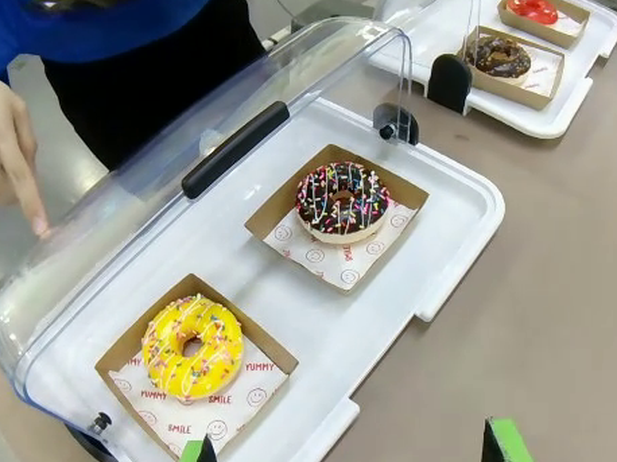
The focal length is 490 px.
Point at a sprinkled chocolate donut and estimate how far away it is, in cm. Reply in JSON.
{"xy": [342, 200], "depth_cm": 47.5}
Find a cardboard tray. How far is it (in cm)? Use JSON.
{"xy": [127, 345], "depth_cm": 42.7}
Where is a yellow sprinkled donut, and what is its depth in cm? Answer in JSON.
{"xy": [196, 377], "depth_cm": 39.7}
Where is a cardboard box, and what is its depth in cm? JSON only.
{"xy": [577, 14], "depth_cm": 69.3}
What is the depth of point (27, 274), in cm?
28.7
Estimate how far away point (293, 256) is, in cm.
48.7
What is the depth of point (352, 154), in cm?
51.2
